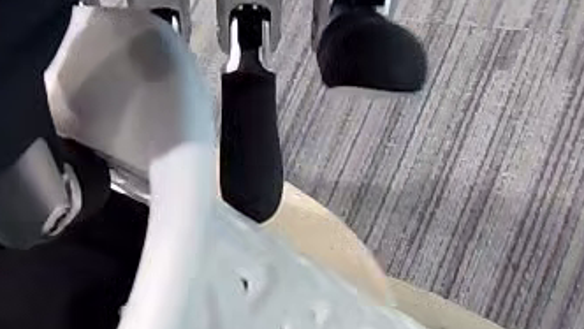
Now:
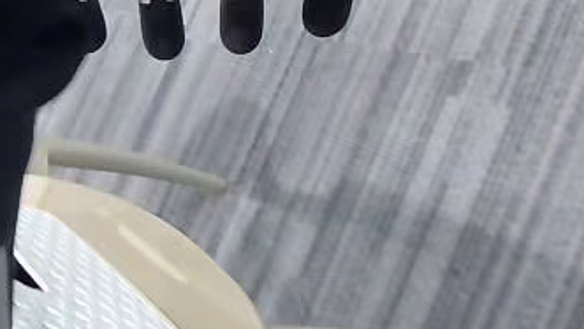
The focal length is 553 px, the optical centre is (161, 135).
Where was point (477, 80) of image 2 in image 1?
[530, 50]
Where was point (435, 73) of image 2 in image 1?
[479, 44]
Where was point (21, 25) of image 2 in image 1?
on the gripper
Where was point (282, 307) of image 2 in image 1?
hidden
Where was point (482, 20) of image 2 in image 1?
out of view
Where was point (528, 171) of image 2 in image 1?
out of view
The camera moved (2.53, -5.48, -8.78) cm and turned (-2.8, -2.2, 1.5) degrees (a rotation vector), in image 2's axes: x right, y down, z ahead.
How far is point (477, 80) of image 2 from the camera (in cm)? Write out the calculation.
Same point in image 1: (530, 50)
Lens distortion: small
Corrected for the turn = (530, 50) rotated by (2.8, 2.2, -1.5) degrees = (562, 9)
Disparity in x = 562 - 477 = 85 px
Pixels from centre = 562 - 161 = 401 px
Depth = (focal length * move right - pixels from centre * move ahead) / disparity = (553 * 2.53 - 401 * (-8.78)) / 85 = (1399.09 - (-3520.78)) / 85 = 4919.87 / 85 = 57.9 cm
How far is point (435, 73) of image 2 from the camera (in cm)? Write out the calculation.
Same point in image 1: (479, 44)
Lens distortion: small
Corrected for the turn = (479, 44) rotated by (2.8, 2.2, -1.5) degrees = (508, 5)
Disparity in x = 508 - 435 = 73 px
Pixels from centre = 508 - 161 = 347 px
Depth = (focal length * move right - pixels from centre * move ahead) / disparity = (553 * 2.53 - 347 * (-8.78)) / 73 = (1399.09 - (-3046.66)) / 73 = 4445.75 / 73 = 60.9 cm
